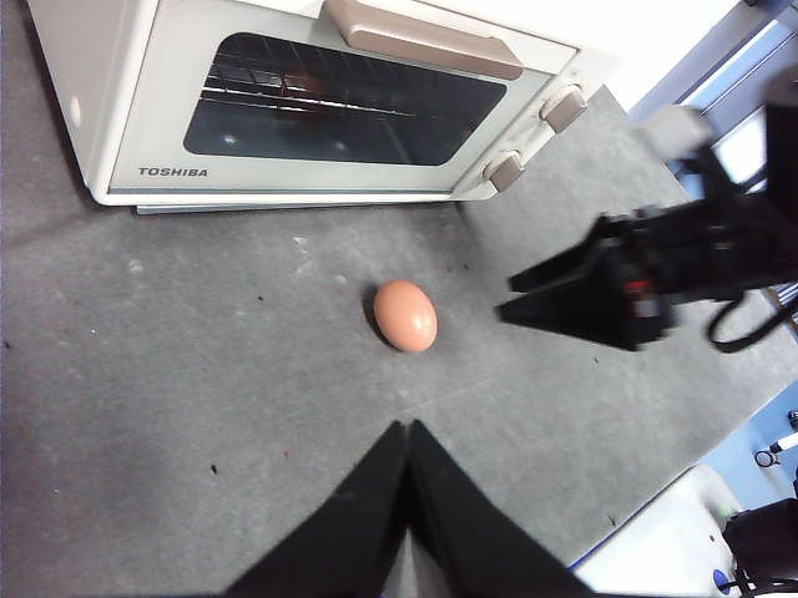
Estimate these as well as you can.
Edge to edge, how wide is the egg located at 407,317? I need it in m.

roughly 0.049 meters

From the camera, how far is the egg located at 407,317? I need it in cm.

roughly 42.1 centimeters

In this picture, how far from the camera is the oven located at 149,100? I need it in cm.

roughly 28.5 centimeters

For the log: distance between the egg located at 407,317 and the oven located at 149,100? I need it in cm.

roughly 21.8 centimeters

